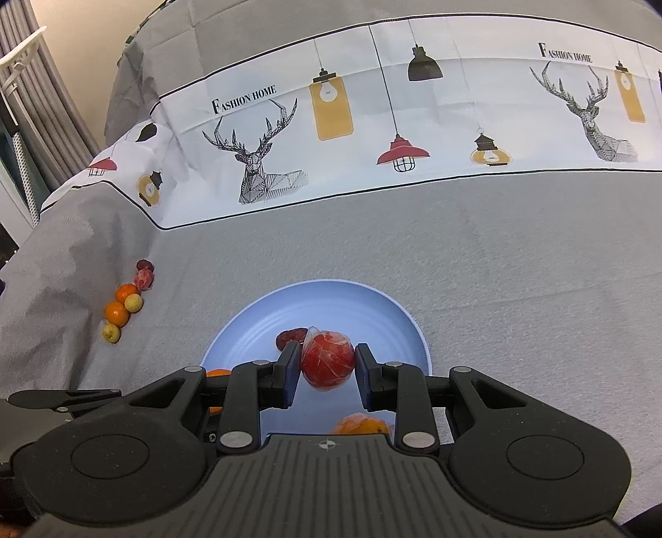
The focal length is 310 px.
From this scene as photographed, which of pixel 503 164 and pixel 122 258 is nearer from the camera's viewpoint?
pixel 503 164

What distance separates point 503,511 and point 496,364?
21.2 centimetres

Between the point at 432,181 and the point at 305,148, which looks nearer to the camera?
the point at 432,181

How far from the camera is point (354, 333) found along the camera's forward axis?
27.0 cm

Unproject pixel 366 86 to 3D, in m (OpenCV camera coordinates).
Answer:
(0.062, -0.311, 0.435)

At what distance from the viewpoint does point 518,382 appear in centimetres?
19.8

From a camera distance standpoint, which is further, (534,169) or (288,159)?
(288,159)

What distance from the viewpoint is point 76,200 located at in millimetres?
364

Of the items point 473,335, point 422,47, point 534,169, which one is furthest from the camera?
point 422,47

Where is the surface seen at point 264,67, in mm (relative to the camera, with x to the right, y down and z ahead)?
(-115, -371, 452)

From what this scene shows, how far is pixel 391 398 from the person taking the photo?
9.3 centimetres

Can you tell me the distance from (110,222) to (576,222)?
2.132ft

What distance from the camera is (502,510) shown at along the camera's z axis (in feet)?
0.111

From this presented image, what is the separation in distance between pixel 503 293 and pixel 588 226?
16.4 cm

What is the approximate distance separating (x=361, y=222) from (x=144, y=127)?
53.8 centimetres

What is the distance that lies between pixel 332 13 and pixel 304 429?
1.939 ft

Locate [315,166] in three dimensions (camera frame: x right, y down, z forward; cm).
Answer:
(-2.1, -17.8, 47.9)

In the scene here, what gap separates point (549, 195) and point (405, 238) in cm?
21.0

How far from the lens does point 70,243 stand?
32.6cm

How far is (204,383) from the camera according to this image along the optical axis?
87mm

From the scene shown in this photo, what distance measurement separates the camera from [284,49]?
0.431 metres

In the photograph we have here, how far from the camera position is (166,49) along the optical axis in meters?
0.430

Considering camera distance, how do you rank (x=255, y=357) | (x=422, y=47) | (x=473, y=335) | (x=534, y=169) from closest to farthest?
(x=473, y=335)
(x=255, y=357)
(x=534, y=169)
(x=422, y=47)
